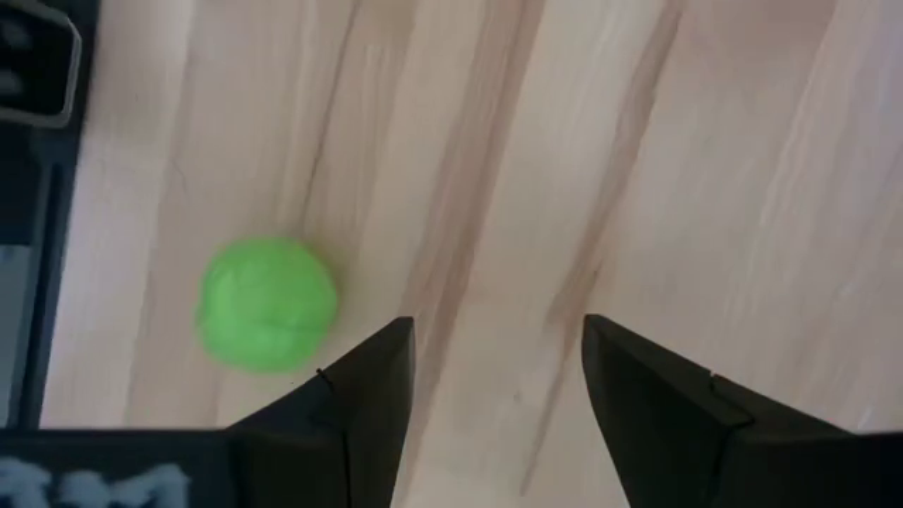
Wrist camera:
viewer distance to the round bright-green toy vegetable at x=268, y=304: 15.4 centimeters
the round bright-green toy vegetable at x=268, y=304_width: 4.6 centimeters
